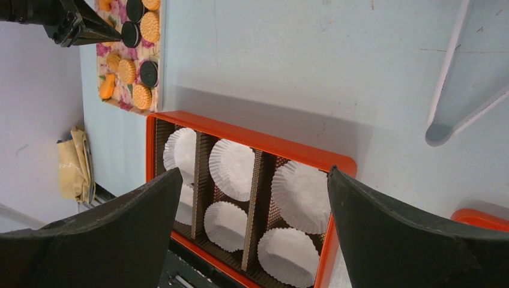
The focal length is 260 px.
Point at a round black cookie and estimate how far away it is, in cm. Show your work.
Position in the image: (131, 35)
Endpoints: (131, 21), (131, 47)
Apparent size = 47 - 21 = 26 px
True size ≈ 4.5 cm
Distance = focal length · true size / apparent size = 260 · 4.5 / 26 = 45.0 cm
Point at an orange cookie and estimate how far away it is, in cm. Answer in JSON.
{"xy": [149, 25], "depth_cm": 44.4}
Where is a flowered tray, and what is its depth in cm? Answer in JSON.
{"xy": [145, 52], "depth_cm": 47.1}
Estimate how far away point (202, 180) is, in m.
0.403
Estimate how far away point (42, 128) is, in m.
0.658
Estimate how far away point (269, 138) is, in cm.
34.2
